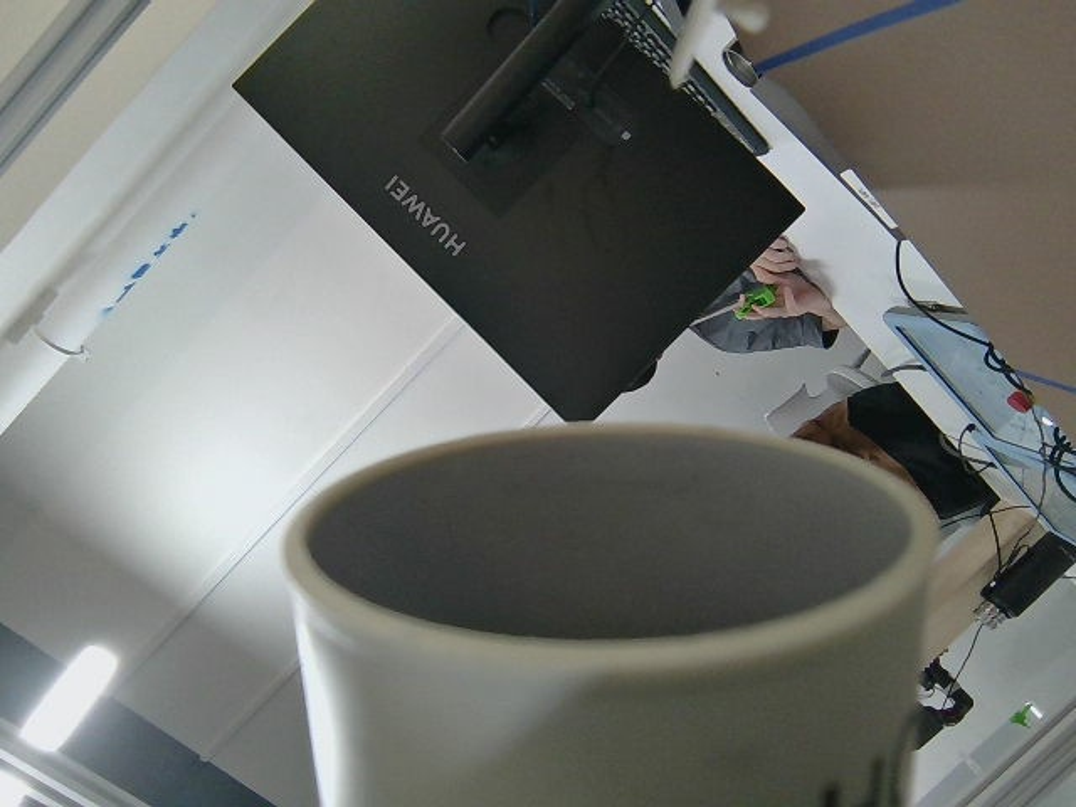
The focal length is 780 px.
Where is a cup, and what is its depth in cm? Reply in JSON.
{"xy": [589, 614], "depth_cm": 14.8}
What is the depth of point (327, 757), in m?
0.091
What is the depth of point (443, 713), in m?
0.073
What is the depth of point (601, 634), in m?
0.148
